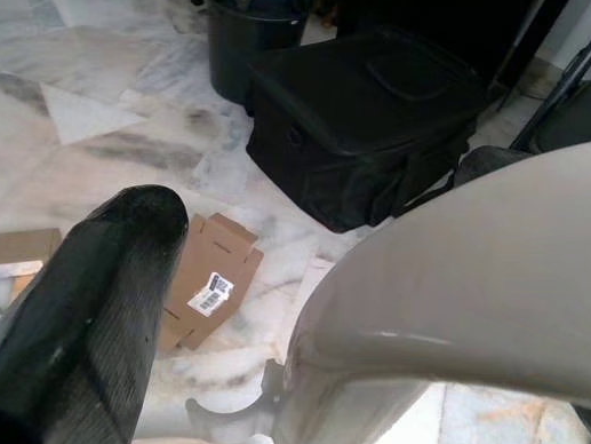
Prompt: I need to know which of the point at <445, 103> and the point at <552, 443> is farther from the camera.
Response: The point at <445, 103>.

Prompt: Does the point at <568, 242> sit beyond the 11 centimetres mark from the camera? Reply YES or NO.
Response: NO.

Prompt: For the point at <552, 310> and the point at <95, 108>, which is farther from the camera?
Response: The point at <95, 108>.

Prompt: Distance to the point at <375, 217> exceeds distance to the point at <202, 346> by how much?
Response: 19.3 centimetres.

